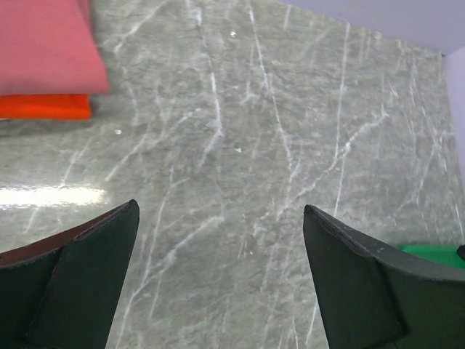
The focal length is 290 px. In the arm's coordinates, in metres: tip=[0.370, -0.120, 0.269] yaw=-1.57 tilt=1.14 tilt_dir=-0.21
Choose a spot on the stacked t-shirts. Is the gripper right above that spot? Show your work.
Stacked t-shirts: pixel (43, 51)
Where the gripper would land: (146, 225)
Error right in the image ≈ -0.122 m
Error up in the image ≈ 0.154 m
Image right, in the arm's axes = (cos(yaw), sin(yaw)) = (cos(-1.57), sin(-1.57)) = (0.001, -1.000)
Image up, in the arm's axes = (-sin(yaw), cos(yaw)) = (1.000, 0.001)
Move = error right × image right + error up × image up = -0.122 × (0.001, -1.000) + 0.154 × (1.000, 0.001) = (0.154, 0.122) m
Target = tip + move = (0.370, -0.120) + (0.154, 0.122) = (0.524, 0.002) m
Length of the move = √(0.154² + 0.122²) = 0.196 m
Lined up (within 0.02 m)? 0.196 ≥ 0.02, so no
